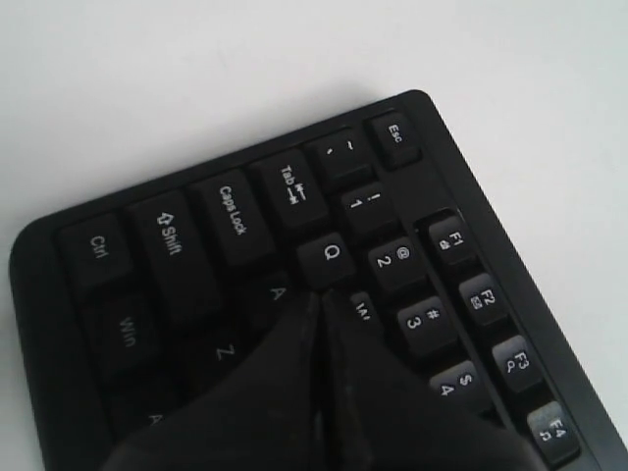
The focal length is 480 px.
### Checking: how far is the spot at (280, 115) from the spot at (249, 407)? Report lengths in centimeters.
roughly 12.5 cm

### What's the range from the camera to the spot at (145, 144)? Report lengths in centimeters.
roughly 16.3 cm

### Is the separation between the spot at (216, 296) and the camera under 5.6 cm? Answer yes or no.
no

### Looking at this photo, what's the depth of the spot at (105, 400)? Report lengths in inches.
roughly 4.9 in

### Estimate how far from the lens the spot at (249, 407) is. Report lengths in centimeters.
roughly 6.6 cm

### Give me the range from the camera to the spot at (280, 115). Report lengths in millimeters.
roughly 174 mm

